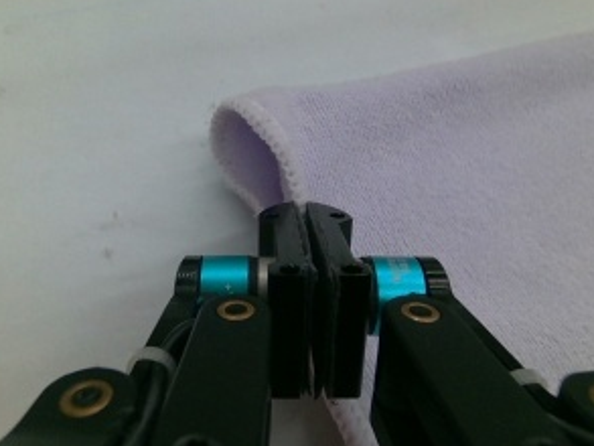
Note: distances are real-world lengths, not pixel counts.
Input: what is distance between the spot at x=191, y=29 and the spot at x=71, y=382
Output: around 5.9 inches
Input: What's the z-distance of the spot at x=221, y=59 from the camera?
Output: around 6.4 inches
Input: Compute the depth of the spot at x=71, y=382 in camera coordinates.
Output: around 2.2 inches
